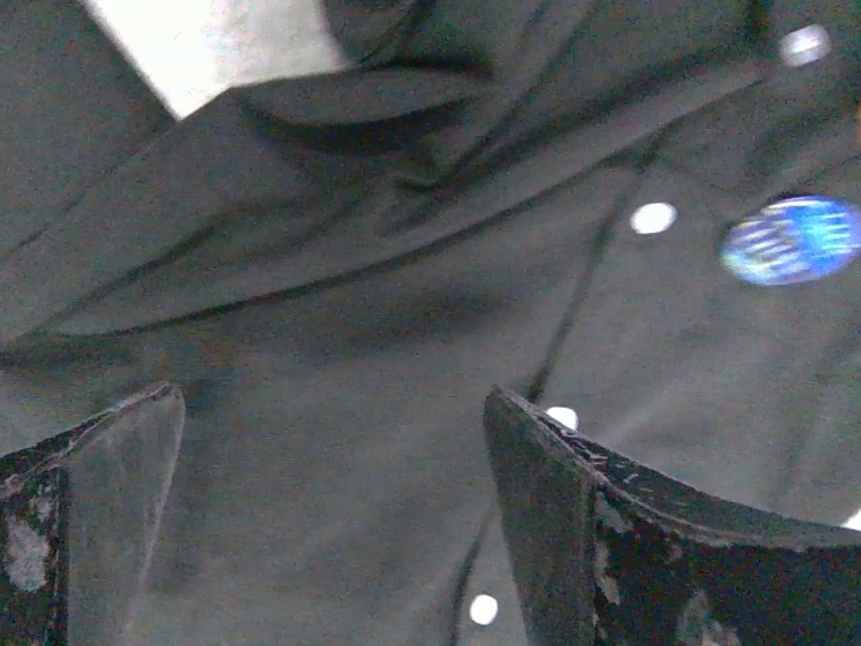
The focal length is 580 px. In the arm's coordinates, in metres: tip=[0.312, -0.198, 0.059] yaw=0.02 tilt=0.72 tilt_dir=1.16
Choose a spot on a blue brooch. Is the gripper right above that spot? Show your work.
Blue brooch: at (794, 238)
Where the gripper would land: (290, 349)
Gap right in the image ≈ 0.195 m
Gap up in the image ≈ 0.033 m
Image right, in the arm's axes = (cos(yaw), sin(yaw)) = (cos(0.02), sin(0.02)) = (1.000, 0.020)
Image up, in the arm's axes = (-sin(yaw), cos(yaw)) = (-0.020, 1.000)
Move = gap right × image right + gap up × image up = 0.195 × (1.000, 0.020) + 0.033 × (-0.020, 1.000) = (0.194, 0.037) m
New position = tip + move = (0.312, -0.198) + (0.194, 0.037) = (0.506, -0.161) m
Distance to move = √(0.194² + 0.037²) = 0.197 m
Lined up (within 0.02 m)? 0.197 ≥ 0.02, so no
